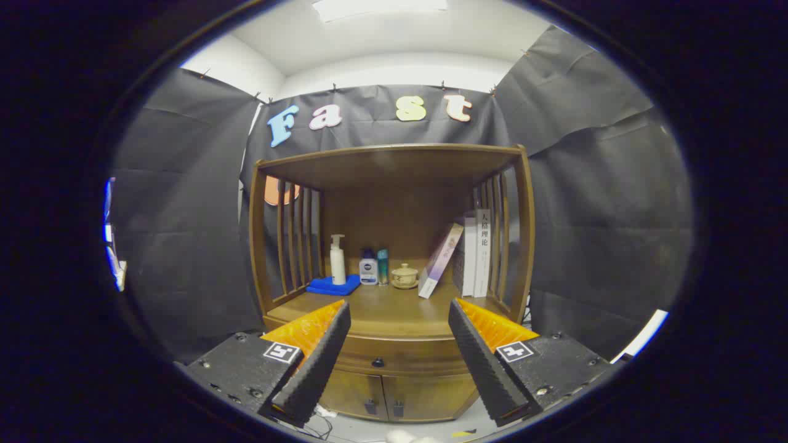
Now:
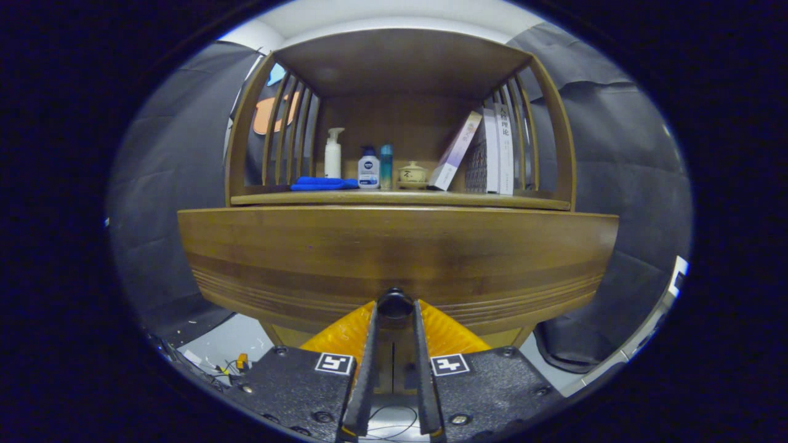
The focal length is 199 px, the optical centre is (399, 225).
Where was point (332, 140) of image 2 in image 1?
[335, 246]
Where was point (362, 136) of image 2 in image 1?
[361, 233]
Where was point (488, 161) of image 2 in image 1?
[465, 272]
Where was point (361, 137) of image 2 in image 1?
[360, 234]
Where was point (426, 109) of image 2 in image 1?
[417, 205]
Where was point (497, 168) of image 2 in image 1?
[473, 276]
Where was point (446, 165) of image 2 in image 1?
[428, 279]
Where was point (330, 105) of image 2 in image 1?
[330, 198]
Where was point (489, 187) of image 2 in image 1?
[465, 293]
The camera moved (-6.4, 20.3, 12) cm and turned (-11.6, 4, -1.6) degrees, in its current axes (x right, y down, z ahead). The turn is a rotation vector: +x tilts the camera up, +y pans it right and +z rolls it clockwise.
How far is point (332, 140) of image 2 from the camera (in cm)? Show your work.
In image 1: (335, 246)
Lens distortion: too large to triangulate
Depth by eye ≈ 46.4 cm
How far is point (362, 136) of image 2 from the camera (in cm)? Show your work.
In image 1: (361, 233)
Lens distortion: too large to triangulate
Depth by eye ≈ 52.8 cm
